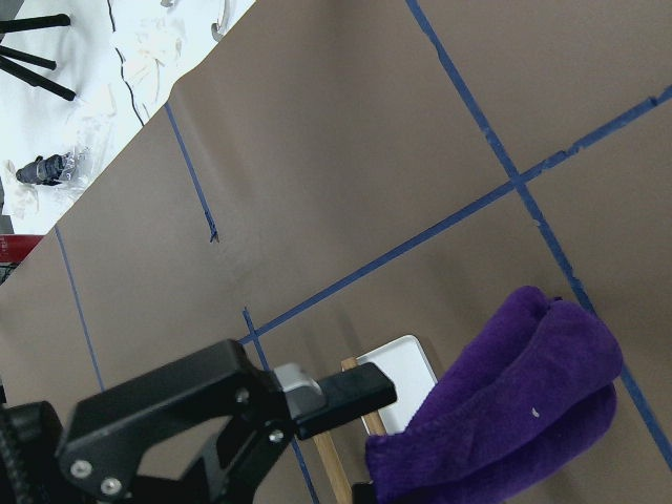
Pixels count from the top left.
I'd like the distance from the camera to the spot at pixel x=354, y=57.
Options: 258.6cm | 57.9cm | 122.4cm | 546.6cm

57.9cm

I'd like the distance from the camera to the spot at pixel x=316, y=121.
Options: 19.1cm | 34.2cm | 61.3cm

61.3cm

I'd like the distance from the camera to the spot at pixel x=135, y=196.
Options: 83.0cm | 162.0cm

83.0cm

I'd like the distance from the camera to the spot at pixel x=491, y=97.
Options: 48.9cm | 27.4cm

48.9cm

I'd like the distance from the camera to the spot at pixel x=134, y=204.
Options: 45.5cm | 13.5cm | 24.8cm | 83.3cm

83.3cm

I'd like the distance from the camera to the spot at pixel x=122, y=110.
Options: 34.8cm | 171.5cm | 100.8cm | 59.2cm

100.8cm

